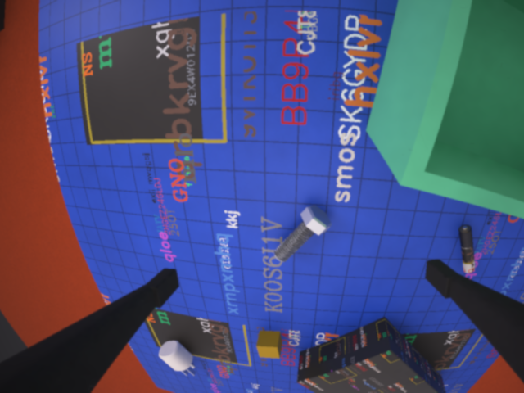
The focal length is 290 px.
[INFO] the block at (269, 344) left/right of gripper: left
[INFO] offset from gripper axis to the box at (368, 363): right: 60 mm / down: 126 mm
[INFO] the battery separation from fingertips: 150 mm
